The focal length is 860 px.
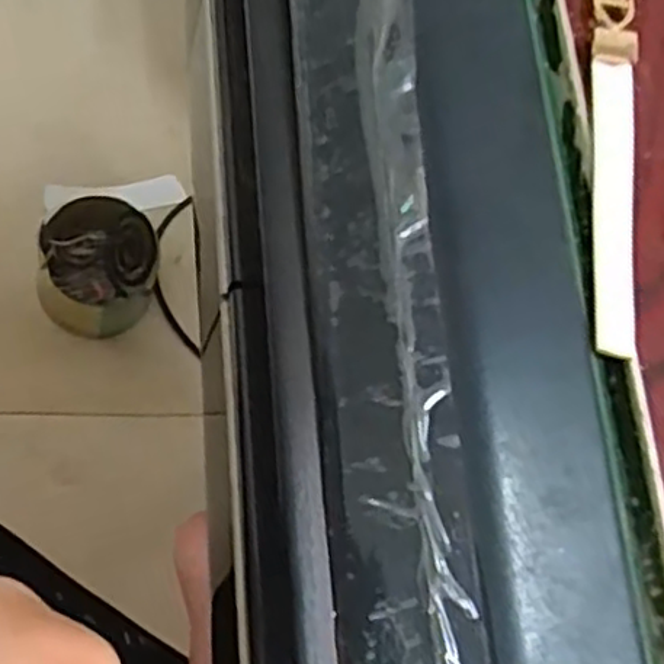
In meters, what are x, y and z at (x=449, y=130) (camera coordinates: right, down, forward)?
(0.030, -0.054, 0.242)

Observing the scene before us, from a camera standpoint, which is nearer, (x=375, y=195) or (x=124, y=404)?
(x=375, y=195)

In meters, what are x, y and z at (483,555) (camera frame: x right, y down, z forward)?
(0.033, 0.051, 0.207)

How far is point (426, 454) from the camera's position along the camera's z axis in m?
0.21

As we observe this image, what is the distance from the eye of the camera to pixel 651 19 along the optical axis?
0.27 metres

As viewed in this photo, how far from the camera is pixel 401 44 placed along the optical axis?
249 millimetres

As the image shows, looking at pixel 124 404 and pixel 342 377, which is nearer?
pixel 342 377

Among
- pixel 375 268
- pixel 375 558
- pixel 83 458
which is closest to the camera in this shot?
pixel 375 558

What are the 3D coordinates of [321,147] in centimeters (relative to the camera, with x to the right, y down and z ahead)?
(-0.4, -4.9, 23.6)

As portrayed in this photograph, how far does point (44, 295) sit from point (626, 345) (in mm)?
783

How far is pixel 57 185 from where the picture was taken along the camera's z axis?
99.4cm

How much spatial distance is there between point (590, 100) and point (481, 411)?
0.322 ft

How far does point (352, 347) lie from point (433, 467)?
35 mm

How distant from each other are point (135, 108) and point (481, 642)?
3.042ft

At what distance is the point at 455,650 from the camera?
0.651 feet

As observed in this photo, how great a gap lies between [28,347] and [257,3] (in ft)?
2.48

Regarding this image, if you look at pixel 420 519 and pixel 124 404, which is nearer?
pixel 420 519

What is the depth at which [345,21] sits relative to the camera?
0.25 meters

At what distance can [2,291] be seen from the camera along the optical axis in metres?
0.94

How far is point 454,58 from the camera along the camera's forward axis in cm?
25.0

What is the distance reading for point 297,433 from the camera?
0.22 metres

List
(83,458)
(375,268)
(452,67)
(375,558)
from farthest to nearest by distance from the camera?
(83,458), (452,67), (375,268), (375,558)

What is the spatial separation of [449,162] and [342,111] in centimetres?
3.2
